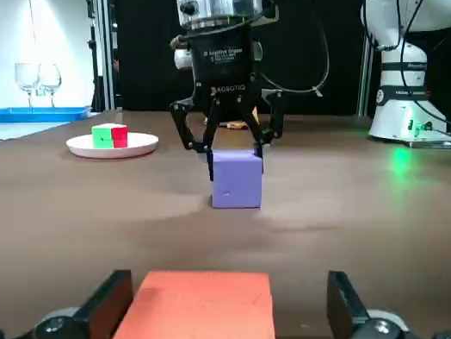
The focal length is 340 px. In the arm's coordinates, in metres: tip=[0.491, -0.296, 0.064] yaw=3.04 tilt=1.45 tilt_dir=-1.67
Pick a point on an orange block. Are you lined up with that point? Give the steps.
Orange block: at (203, 318)
Where the gripper would land if it went straight down: (231, 285)
Error right in the image ≈ -0.010 m
Error up in the image ≈ -0.023 m
Image right, in the arm's axes = (cos(yaw), sin(yaw)) = (cos(3.04), sin(3.04)) = (-0.995, 0.101)
Image up, in the arm's axes = (-sin(yaw), cos(yaw)) = (-0.101, -0.995)
Move = error right · image right + error up · image up = -0.010 · (-0.995, 0.101) + (-0.023) · (-0.101, -0.995) = (0.012, 0.022) m
Target = tip + move = (0.491, -0.296) + (0.012, 0.022) = (0.503, -0.274) m
Distance to move = √(0.012² + 0.022²) = 0.025 m
Lined up (within 0.02 m)? 0.025 ≥ 0.02, so no
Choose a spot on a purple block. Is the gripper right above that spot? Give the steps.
Purple block: at (237, 178)
Where the gripper would land if it went straight down: (231, 285)
Error right in the image ≈ -0.011 m
Error up in the image ≈ 0.248 m
Image right, in the arm's axes = (cos(yaw), sin(yaw)) = (cos(3.04), sin(3.04)) = (-0.995, 0.101)
Image up, in the arm's axes = (-sin(yaw), cos(yaw)) = (-0.101, -0.995)
Move = error right · image right + error up · image up = -0.011 · (-0.995, 0.101) + 0.248 · (-0.101, -0.995) = (-0.014, -0.248) m
Target = tip + move = (0.491, -0.296) + (-0.014, -0.248) = (0.477, -0.544) m
Distance to move = √((-0.014)² + (-0.248)²) = 0.248 m
Lined up (within 0.02 m)? 0.248 ≥ 0.02, so no
